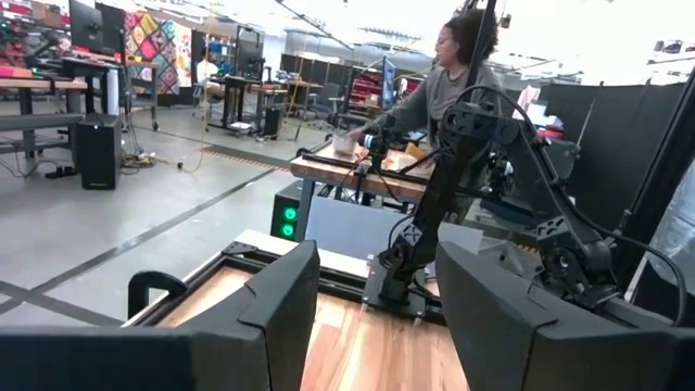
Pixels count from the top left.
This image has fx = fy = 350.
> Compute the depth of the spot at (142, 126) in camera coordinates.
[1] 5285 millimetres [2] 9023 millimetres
1
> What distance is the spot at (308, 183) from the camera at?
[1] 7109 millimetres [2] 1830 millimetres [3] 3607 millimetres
2
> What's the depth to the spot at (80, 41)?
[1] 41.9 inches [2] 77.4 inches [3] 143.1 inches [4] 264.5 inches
3
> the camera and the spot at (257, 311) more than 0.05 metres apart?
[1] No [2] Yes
2
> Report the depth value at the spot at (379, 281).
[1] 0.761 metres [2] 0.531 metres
1
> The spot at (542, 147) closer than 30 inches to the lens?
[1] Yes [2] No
1
